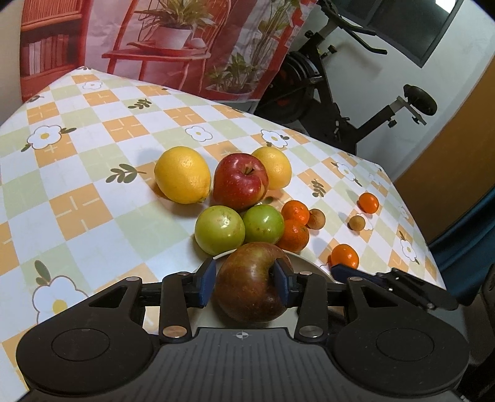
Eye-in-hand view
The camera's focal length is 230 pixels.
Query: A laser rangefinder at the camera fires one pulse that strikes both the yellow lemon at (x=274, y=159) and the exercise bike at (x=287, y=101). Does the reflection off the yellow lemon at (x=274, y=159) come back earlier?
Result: Yes
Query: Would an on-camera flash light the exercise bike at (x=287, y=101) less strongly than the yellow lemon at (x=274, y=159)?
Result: Yes
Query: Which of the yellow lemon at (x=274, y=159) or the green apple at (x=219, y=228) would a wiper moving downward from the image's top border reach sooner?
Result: The yellow lemon
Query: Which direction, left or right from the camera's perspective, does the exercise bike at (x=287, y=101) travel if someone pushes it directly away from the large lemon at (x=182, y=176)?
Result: Right
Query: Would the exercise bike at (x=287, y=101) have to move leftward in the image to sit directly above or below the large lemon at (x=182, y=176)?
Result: Yes
